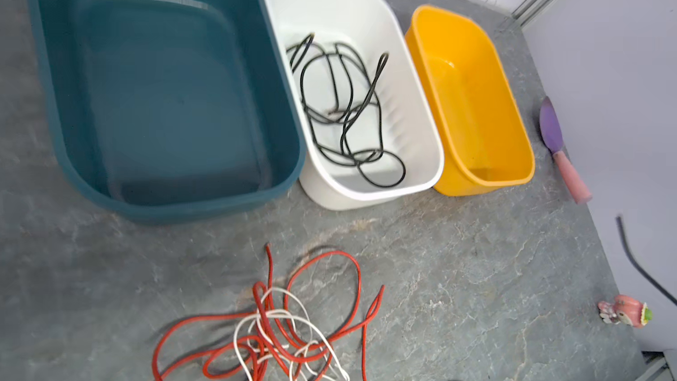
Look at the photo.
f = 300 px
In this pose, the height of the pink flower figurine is 55mm.
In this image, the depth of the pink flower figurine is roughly 473mm.
